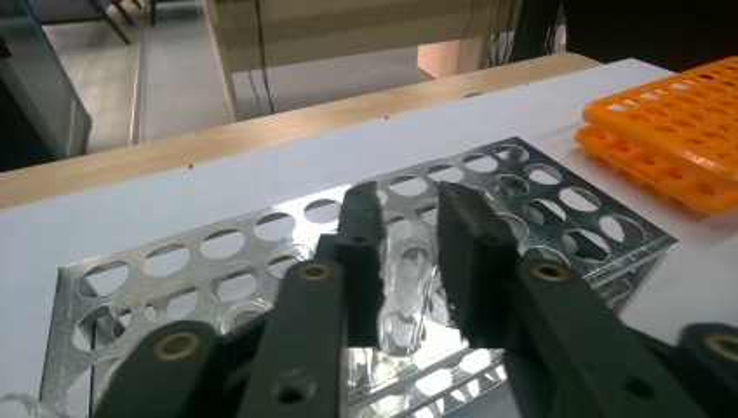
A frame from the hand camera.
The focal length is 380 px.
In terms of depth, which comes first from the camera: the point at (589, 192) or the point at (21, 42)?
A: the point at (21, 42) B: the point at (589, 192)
B

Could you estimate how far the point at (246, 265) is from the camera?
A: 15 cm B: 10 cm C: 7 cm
A

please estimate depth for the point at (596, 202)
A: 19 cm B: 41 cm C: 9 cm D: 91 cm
A

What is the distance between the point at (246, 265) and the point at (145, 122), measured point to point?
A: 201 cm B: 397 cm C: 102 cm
A

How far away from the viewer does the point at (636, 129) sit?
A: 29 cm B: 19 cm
A

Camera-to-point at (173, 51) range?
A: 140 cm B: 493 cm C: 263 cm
C

